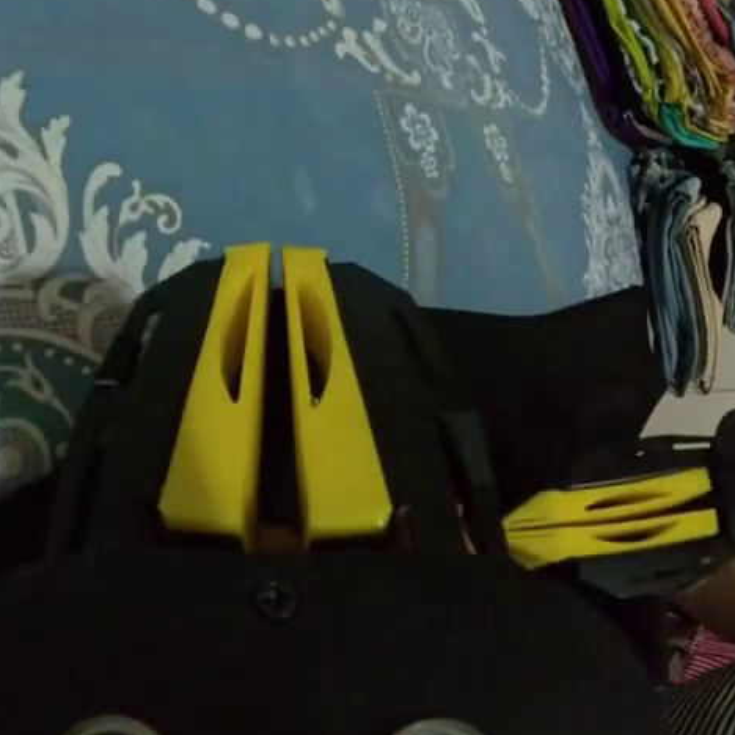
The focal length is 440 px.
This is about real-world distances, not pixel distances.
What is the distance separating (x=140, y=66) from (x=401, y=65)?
0.915 feet

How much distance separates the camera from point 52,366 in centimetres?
20.4

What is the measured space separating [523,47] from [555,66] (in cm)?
13.7

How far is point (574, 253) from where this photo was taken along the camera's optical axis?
0.662m

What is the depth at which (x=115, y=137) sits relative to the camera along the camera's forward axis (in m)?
0.212

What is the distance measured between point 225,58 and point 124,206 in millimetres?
143

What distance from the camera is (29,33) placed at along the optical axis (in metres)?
0.160

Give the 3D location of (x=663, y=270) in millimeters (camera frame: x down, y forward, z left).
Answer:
(-183, 904, -701)

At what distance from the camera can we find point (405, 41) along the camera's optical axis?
1.278ft

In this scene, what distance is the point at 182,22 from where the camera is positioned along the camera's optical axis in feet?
0.751

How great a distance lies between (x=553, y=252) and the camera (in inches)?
23.90

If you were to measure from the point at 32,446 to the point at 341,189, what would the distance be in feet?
0.954

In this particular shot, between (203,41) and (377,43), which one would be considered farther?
(377,43)

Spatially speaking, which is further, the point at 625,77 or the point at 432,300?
the point at 625,77

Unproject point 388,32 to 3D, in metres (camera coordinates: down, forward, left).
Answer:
(-0.342, 0.372, -0.037)

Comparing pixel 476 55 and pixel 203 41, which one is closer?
pixel 203 41

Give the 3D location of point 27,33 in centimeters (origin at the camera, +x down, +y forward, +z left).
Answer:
(-19.7, 15.9, 20.4)

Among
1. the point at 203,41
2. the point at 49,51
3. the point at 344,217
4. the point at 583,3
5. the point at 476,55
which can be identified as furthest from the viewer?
the point at 583,3

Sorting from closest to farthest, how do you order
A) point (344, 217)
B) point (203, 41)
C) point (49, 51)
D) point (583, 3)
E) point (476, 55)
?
point (49, 51) < point (203, 41) < point (344, 217) < point (476, 55) < point (583, 3)

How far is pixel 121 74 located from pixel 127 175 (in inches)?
2.84

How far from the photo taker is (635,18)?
2.281 feet

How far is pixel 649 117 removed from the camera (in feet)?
2.632

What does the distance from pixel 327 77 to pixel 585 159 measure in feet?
2.060
